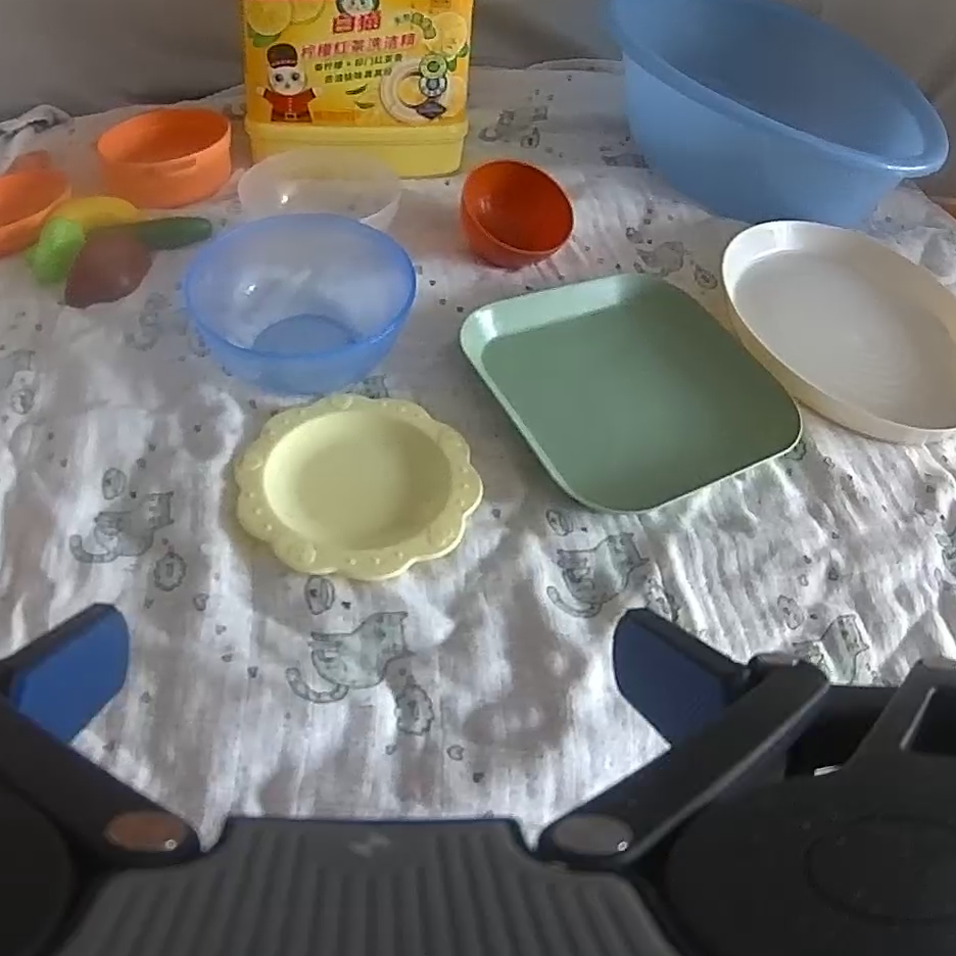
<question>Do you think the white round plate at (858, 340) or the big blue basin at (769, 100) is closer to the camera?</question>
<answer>white round plate</answer>
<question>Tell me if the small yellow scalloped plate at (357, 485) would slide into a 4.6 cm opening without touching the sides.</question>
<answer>Nope</answer>
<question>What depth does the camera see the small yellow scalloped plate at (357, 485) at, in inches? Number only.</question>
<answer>12.4</answer>
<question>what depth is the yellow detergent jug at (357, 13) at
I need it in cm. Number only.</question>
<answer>41.5</answer>
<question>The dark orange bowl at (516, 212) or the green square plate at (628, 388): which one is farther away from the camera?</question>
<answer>dark orange bowl</answer>
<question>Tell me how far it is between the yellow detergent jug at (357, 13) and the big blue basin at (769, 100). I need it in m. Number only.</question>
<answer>0.385</answer>
